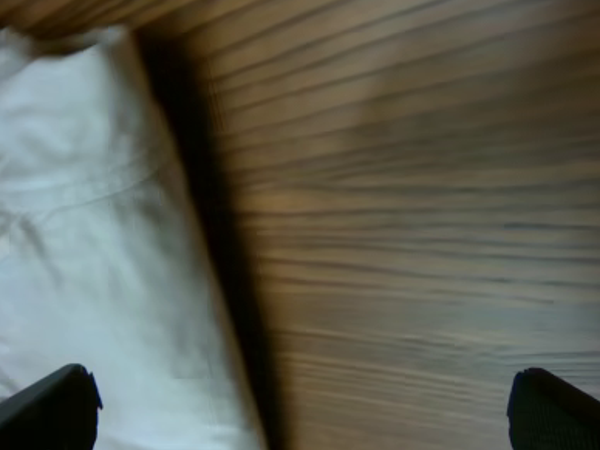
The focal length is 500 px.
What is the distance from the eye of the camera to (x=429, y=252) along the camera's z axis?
18.9 cm

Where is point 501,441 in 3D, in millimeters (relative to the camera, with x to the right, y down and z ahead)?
(86, 92, 215)

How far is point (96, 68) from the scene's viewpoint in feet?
0.55

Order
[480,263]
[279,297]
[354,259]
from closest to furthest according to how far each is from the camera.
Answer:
[480,263], [354,259], [279,297]

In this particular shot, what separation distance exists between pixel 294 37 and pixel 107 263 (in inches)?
4.34

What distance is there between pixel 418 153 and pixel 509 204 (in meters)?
0.04

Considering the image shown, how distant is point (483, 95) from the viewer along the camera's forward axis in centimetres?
15.7

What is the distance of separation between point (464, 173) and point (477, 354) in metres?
0.08

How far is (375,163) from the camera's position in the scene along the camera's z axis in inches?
7.18

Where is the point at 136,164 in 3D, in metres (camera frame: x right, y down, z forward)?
(-0.059, -0.022, 0.180)

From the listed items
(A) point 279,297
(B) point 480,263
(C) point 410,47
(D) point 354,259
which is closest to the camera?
(C) point 410,47

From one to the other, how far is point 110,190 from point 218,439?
123 millimetres

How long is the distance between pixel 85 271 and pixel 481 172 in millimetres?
154

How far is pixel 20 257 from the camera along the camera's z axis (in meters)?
0.21

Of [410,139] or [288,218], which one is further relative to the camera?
[288,218]

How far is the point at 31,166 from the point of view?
0.19 m

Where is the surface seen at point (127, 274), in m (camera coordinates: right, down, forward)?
(-0.066, 0.019, 0.194)

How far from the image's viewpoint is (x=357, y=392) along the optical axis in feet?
0.78

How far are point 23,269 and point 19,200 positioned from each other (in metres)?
0.03

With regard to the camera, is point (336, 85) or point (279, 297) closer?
point (336, 85)

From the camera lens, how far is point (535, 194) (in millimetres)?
164

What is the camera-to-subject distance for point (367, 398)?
236 millimetres

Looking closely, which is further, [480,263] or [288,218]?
[288,218]
